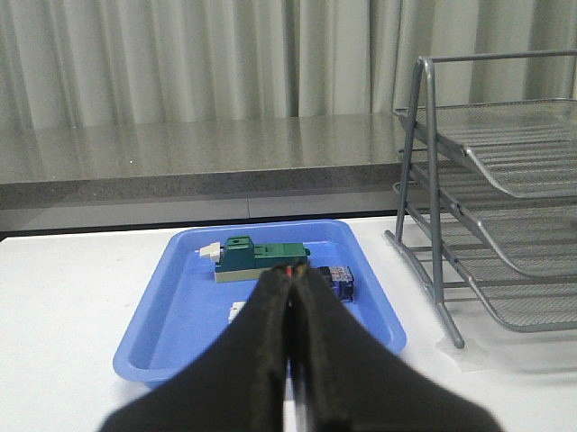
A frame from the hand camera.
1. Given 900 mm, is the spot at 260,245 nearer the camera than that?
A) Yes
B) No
A) Yes
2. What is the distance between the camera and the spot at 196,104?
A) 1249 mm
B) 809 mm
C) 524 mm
A) 1249 mm
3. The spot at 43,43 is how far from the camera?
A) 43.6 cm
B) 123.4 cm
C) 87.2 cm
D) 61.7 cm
B) 123.4 cm
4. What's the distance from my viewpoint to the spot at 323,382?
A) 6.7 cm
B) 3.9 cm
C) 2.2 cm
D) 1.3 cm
A) 6.7 cm
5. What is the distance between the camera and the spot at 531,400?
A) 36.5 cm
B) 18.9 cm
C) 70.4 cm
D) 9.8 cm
A) 36.5 cm
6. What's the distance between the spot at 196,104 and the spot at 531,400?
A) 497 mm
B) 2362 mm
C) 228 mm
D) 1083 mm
D) 1083 mm
